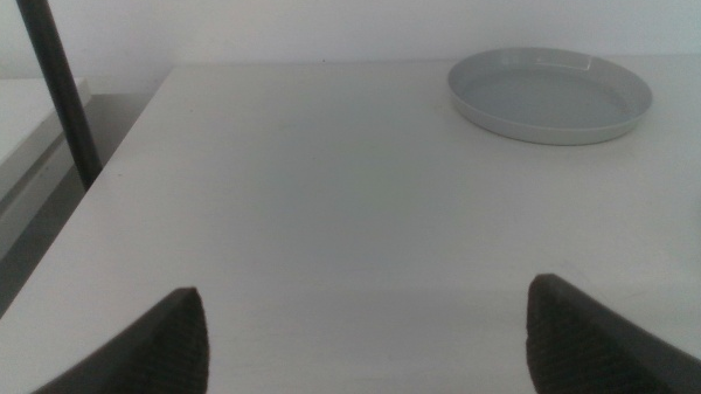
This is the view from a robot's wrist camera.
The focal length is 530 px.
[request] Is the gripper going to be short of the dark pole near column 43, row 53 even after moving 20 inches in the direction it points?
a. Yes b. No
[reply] b. No
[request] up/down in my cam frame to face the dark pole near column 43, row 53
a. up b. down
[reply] a. up
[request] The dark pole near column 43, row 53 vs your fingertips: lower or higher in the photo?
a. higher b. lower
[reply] a. higher
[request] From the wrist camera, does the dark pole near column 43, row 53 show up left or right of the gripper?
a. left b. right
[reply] a. left
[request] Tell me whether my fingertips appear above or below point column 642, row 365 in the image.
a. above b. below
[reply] a. above
